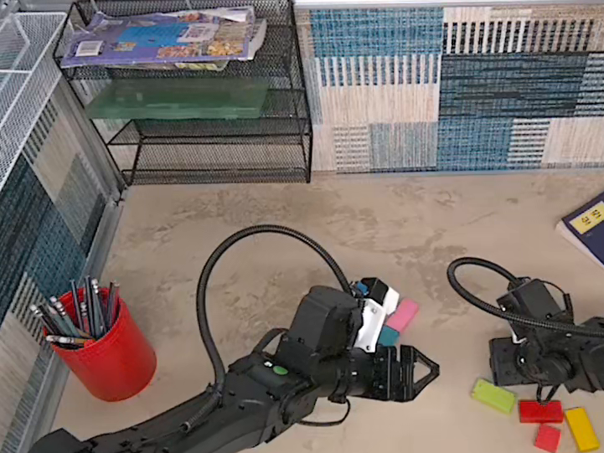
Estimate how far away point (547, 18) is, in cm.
103.3
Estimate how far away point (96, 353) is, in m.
0.866
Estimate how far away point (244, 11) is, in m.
0.932
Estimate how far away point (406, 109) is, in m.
1.165
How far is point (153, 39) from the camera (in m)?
0.837
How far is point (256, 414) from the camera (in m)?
0.589
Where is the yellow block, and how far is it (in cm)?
(585, 434), 90.2 cm
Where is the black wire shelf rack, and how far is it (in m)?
(177, 90), 1.039 m
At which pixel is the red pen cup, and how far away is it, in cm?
(88, 328), 90.3 cm
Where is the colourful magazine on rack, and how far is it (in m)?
(207, 38), 0.843 m
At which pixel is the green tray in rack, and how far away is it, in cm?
(205, 99), 102.9 cm
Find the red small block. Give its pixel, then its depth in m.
(548, 438), 0.905 m
